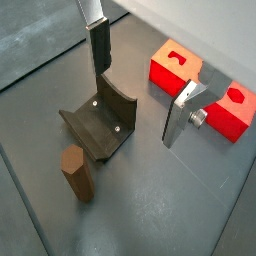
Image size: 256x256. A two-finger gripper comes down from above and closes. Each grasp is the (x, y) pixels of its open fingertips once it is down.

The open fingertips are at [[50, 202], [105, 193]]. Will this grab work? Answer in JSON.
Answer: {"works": false, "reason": "slips"}

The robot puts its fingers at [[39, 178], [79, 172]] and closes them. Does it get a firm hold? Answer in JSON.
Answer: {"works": false, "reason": "finger_hits_object"}

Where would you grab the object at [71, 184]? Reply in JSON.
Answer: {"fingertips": [[59, 186], [94, 158]]}

